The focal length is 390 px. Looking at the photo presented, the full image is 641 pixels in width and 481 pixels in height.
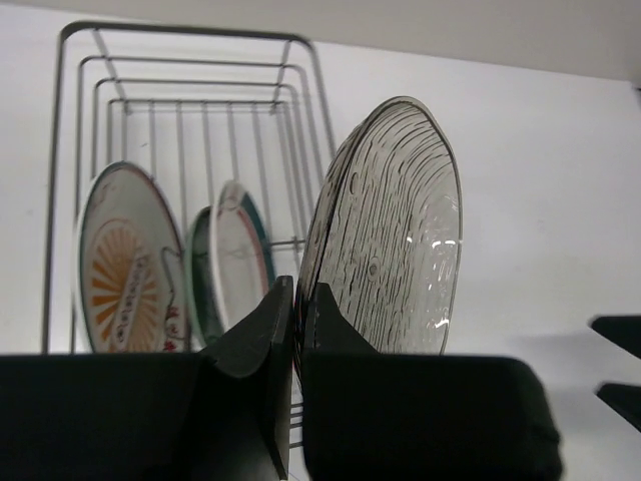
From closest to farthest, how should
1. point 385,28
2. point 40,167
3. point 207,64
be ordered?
point 40,167, point 207,64, point 385,28

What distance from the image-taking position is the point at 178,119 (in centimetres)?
48.4

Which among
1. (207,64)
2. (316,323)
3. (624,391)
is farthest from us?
(207,64)

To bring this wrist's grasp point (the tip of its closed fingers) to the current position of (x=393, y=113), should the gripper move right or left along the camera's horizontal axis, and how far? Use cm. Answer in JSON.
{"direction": "right", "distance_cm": 3.7}

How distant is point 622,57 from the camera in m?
0.667

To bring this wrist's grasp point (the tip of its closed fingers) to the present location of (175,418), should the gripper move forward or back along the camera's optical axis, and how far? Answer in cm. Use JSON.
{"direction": "back", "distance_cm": 11.5}

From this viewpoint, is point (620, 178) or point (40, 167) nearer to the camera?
point (40, 167)

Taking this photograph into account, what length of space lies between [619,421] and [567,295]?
0.163 m

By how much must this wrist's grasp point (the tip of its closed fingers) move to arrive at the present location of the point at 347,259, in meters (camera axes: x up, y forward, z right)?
(0.010, 0.021, 0.017)

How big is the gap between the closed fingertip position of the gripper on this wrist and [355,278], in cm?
3.6

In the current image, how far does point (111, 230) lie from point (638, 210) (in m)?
0.735

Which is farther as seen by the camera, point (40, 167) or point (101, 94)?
point (101, 94)

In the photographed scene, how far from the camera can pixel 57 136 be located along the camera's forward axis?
43.8 cm

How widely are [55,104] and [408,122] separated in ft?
1.466

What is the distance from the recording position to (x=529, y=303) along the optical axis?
0.514m

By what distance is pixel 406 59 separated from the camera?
60.6 cm

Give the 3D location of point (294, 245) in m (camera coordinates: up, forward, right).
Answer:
(-0.001, 0.467, -0.030)

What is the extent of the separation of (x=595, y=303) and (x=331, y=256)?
0.539 m

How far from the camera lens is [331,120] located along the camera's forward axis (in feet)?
1.762

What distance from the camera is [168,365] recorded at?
3.4 cm

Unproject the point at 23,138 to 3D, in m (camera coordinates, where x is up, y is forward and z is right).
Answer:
(0.117, 0.433, -0.330)

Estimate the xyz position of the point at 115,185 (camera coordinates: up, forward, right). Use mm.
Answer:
(43, 292, -153)

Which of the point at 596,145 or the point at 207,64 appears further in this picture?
the point at 596,145

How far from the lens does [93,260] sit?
26.7cm

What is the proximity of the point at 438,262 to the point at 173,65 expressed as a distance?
0.450 meters

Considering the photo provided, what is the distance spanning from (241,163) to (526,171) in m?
0.419

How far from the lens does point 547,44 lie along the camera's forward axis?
2.044 ft
